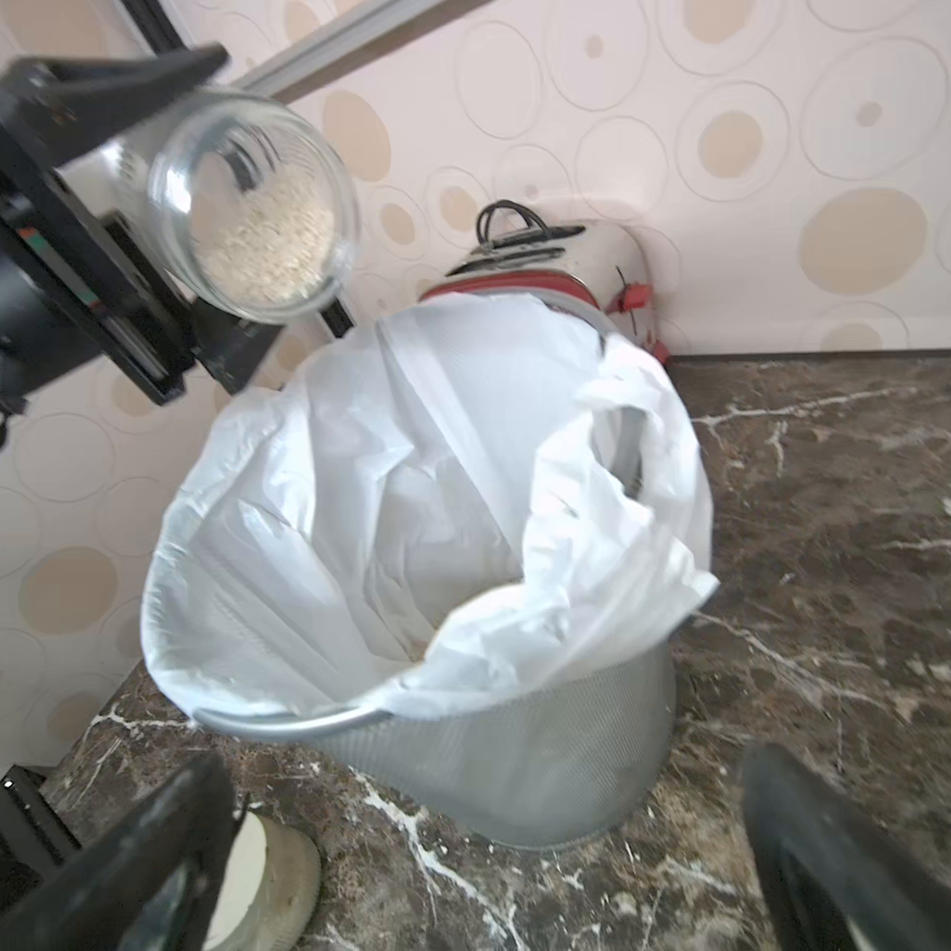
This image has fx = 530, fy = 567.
You're trying to reach the loose beige lid located at (257, 872). Move left or right?
Options: right | left
left
You're trying to reach the grey bin located at (510, 781). Move left or right?
Options: right | left
right
How far does the TCP still need to travel forward to reach the level of the grey bin located at (510, 781)?
Options: 128 millimetres | 83 millimetres
128 millimetres
Say whether I should move up or down, in my camera's view, to point at the grey bin located at (510, 781).
Options: down | up
down
In the direction the gripper is pointing, how far off is the loose beige lid located at (257, 872)?
Options: 81 millimetres | 151 millimetres
151 millimetres
